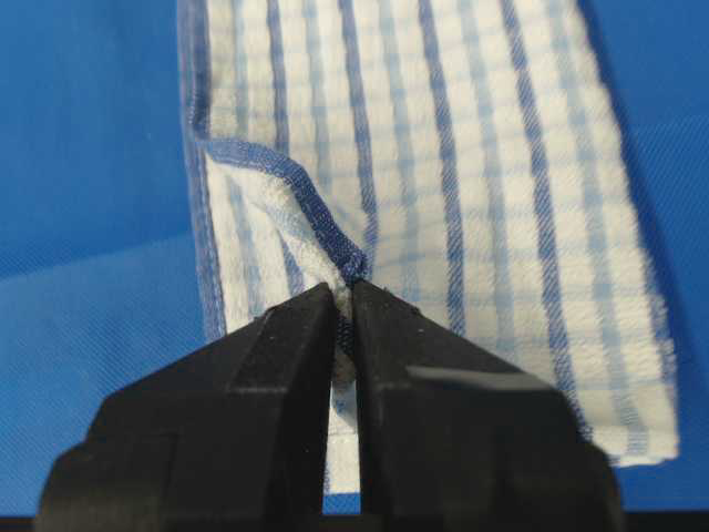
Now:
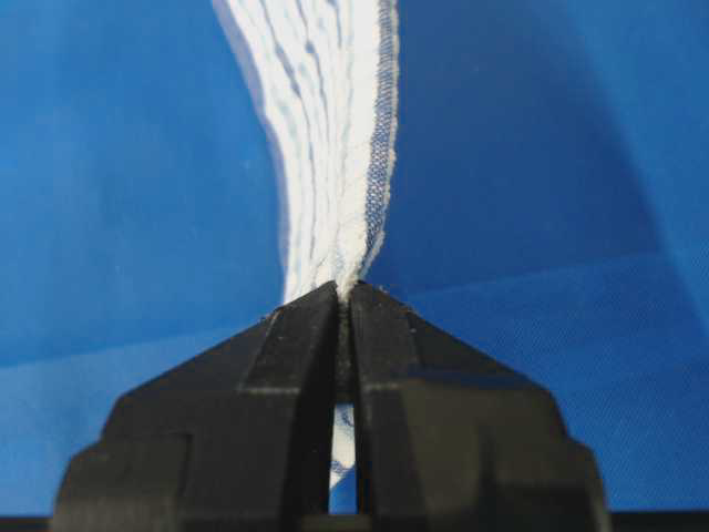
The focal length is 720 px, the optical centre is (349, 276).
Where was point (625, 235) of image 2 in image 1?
out of view
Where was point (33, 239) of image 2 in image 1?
[41, 97]
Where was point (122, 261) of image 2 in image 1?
[162, 117]
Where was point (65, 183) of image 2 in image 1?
[74, 17]
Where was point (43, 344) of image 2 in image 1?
[69, 236]
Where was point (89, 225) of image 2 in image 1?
[112, 71]
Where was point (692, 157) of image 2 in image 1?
out of view
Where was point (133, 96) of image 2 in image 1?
out of view
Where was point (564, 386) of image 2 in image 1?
out of view
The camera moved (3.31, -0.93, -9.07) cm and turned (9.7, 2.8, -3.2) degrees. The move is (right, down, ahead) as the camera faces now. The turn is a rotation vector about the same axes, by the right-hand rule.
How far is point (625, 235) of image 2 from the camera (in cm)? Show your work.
Same point in image 1: out of view, so can't triangulate
Depth by eye ≈ 30.9 cm
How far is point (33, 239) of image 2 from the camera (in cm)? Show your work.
Same point in image 1: (41, 97)
Lens distortion: small
Without the rotation = (41, 97) rotated by (-9.7, -2.8, 3.2) degrees = (15, 202)
Parallax in y = 202 - 239 = -37 px
Pixels from centre = 202 - 276 = -74 px
Depth = (focal length * move down - pixels from centre * move ahead) / parallax = (720 * (-0.93) - (-74) * (-9.07)) / (-37) = (-669.6 - 671.18) / (-37) = -1340.78 / (-37) = 36.2 cm
